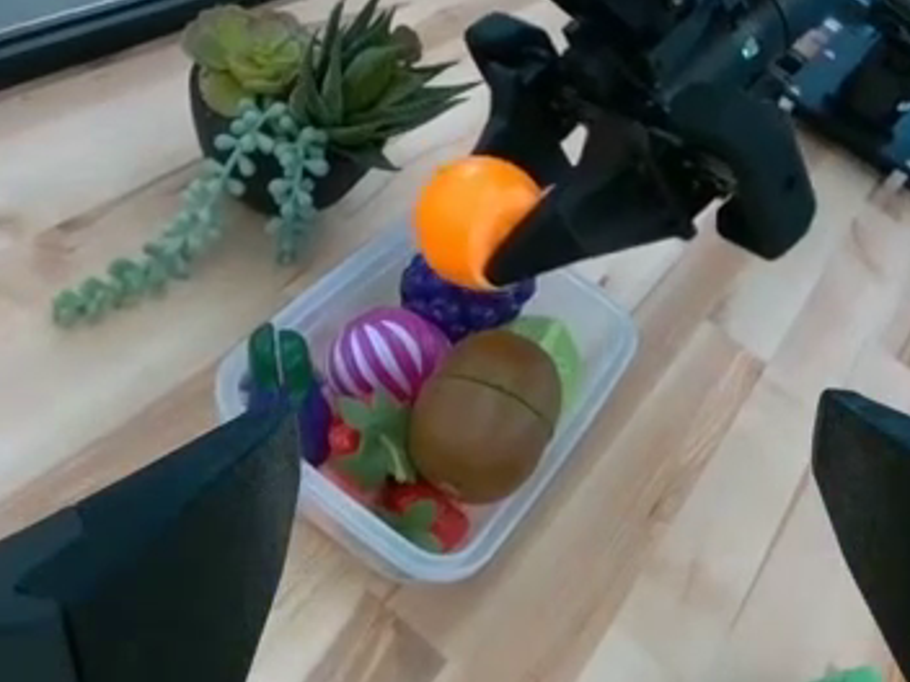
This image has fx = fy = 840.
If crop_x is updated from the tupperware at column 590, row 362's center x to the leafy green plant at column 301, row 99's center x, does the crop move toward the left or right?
Left
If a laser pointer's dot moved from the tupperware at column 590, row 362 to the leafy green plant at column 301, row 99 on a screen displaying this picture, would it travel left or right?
Left
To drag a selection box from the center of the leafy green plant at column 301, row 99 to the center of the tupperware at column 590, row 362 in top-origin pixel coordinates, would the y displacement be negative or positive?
Positive
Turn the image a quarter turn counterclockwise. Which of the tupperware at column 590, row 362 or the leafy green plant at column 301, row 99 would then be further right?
The tupperware
